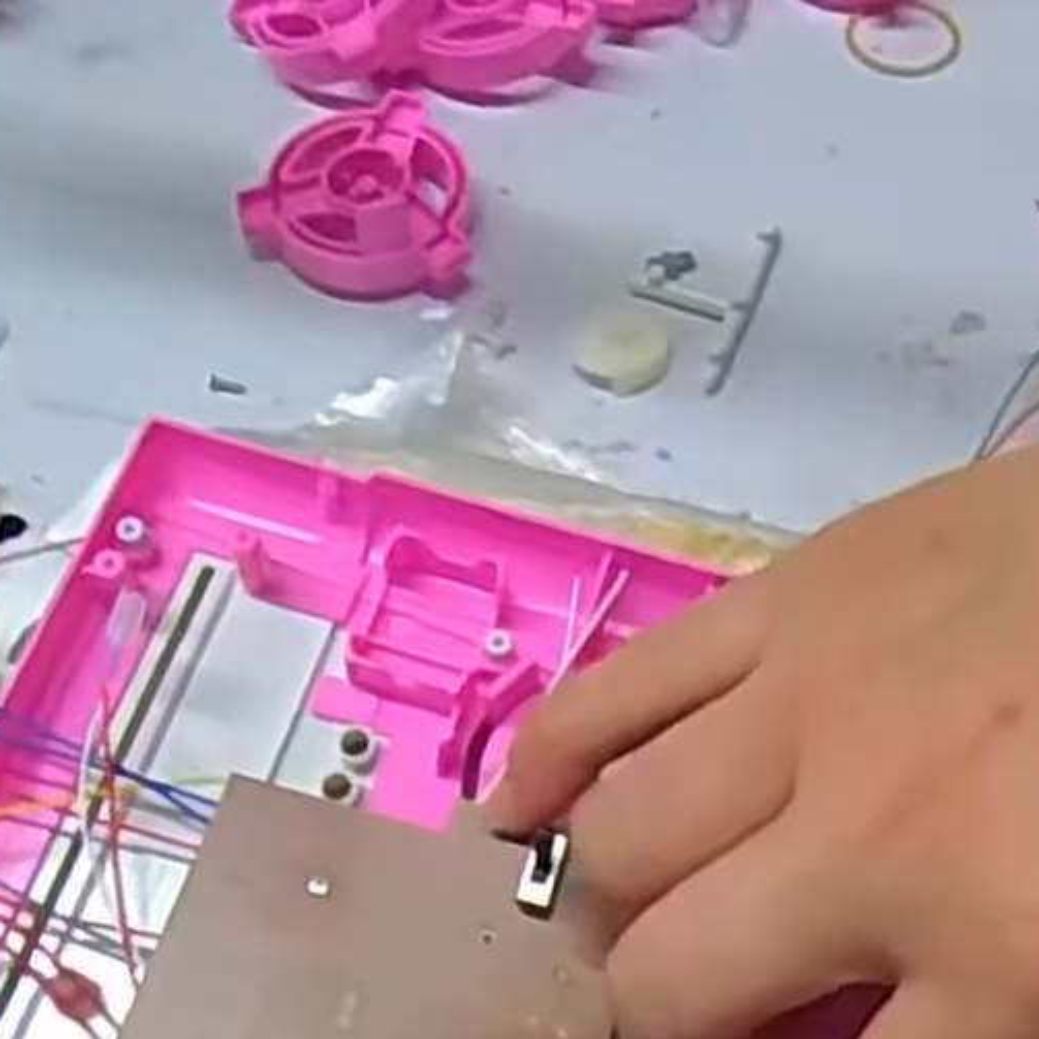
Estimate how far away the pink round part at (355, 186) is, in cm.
36.9
